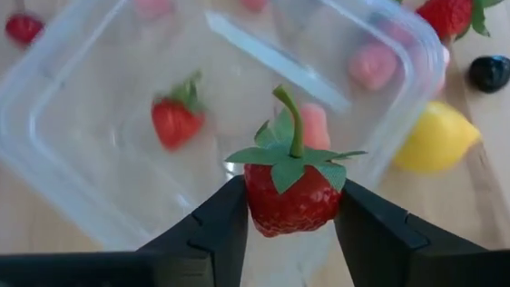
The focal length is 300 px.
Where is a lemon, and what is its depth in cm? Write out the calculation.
Pixel: (443, 135)
Edge pixels: (421, 172), (458, 113)
Span in pixels = sqrt((458 - 421)^2 + (172 - 113)^2) = 70 px
Physical span: about 4.0 cm
Depth = focal length * physical span / span in pixels = 300 * 4.0 / 70 = 17.1 cm
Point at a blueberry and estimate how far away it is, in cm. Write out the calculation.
Pixel: (491, 67)
Edge pixels: (490, 56), (490, 93)
Span in pixels = 93 - 56 = 37 px
Physical span: about 2.3 cm
Depth = focal length * physical span / span in pixels = 300 * 2.3 / 37 = 18.6 cm
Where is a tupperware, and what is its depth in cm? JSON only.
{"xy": [69, 130], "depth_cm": 20.6}
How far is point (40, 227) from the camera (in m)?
0.198
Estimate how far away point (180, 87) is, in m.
0.204
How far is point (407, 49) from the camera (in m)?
0.144
